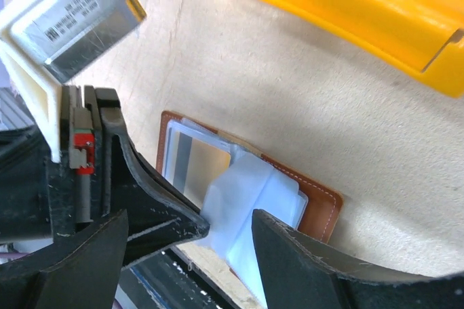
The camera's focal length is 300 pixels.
how far is the adjoining yellow bin at (415, 32) off the gripper centerline, left or right? right: 7.9 cm
Along the gripper's pointing direction, would the adjoining yellow bin at (415, 32) lie beyond a 1 cm advance? True or false? true
